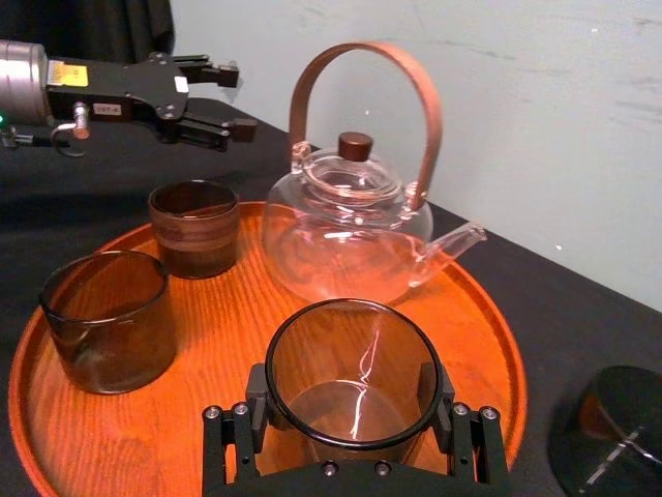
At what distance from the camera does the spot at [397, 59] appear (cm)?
25.4 cm.
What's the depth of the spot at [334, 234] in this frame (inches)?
11.7 in.
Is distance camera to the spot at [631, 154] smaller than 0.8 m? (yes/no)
Yes.
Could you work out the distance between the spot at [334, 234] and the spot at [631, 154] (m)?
0.286 m.
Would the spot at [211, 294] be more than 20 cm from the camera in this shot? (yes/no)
Yes.
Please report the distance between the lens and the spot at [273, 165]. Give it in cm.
57.4 cm.
